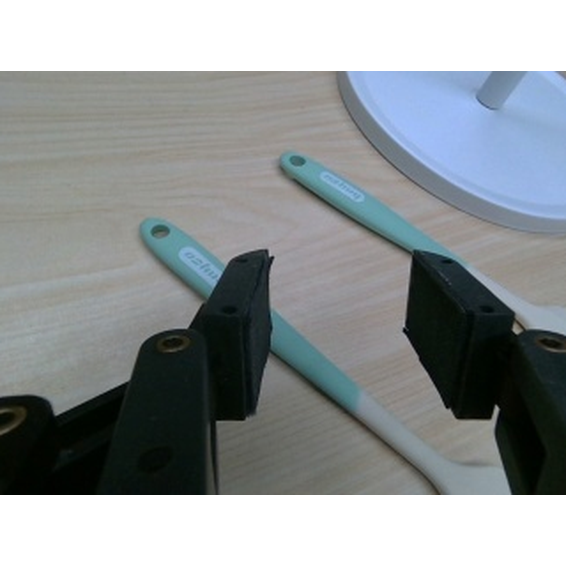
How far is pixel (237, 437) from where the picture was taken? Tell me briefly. In camera coordinates, pixel (237, 437) has a depth of 0.128 m.
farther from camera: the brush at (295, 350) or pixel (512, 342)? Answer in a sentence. Of the pair the brush at (295, 350) and pixel (512, 342), the one farther out is the brush at (295, 350).
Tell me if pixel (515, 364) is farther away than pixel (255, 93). no
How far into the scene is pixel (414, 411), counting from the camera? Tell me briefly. The camera is separated from pixel (414, 411) by 0.143 m.
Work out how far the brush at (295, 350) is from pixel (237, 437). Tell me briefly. The brush at (295, 350) and pixel (237, 437) are 0.035 m apart.
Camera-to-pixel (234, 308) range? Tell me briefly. Measured from the camera, pixel (234, 308) is 0.081 m away.
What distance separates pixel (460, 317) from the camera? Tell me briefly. The camera is separated from pixel (460, 317) by 0.077 m.
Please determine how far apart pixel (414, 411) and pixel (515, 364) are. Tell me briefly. From pixel (414, 411) to pixel (515, 364) it is 0.080 m.
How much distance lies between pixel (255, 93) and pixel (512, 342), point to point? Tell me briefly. Between pixel (255, 93) and pixel (512, 342), the distance is 0.201 m.
